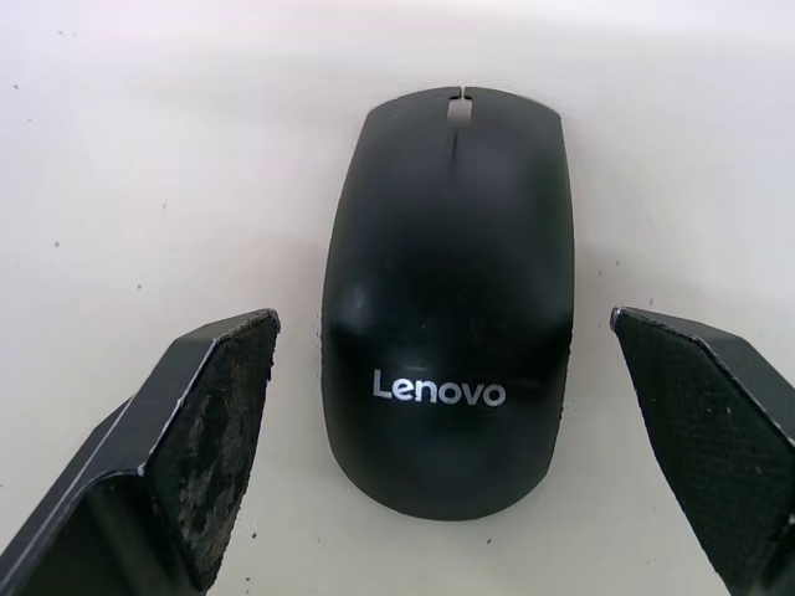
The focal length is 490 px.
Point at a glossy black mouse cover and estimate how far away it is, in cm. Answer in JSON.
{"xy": [449, 294], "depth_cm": 9.6}
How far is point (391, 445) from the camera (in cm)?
9.6
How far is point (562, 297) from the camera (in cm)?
9.8
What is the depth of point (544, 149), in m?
0.117
